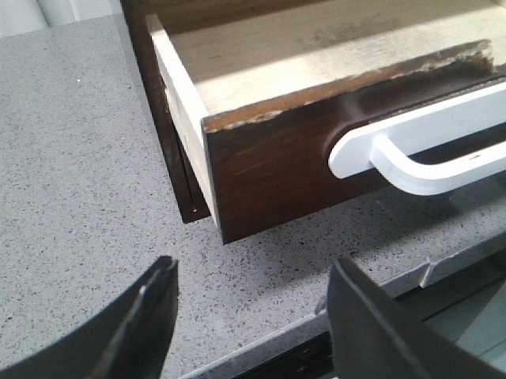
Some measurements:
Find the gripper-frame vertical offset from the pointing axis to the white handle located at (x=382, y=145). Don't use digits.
nineteen millimetres up
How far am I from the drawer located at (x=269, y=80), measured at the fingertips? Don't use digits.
two hundred fifteen millimetres
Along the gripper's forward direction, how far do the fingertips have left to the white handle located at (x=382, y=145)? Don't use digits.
eighty-one millimetres
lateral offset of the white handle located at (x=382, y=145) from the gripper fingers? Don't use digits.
sixty-three millimetres to the right
